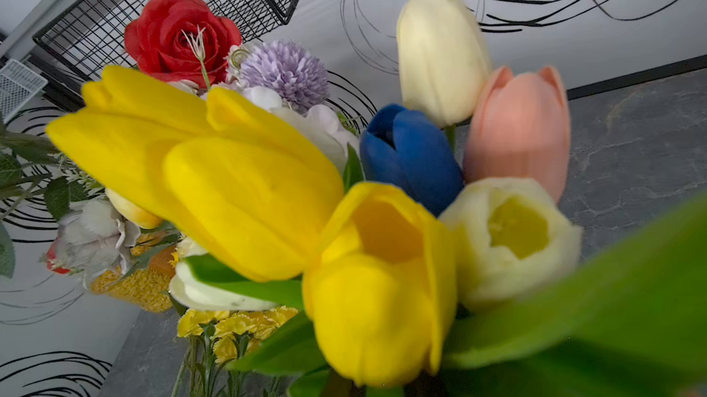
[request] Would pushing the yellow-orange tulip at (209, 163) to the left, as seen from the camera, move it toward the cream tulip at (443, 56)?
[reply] no
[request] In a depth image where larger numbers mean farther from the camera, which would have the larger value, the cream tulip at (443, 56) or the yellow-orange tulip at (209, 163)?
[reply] the cream tulip
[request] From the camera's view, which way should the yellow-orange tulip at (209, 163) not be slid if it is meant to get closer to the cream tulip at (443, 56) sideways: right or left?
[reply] left
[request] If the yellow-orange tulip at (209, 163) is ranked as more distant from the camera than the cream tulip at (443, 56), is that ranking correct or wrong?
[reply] wrong
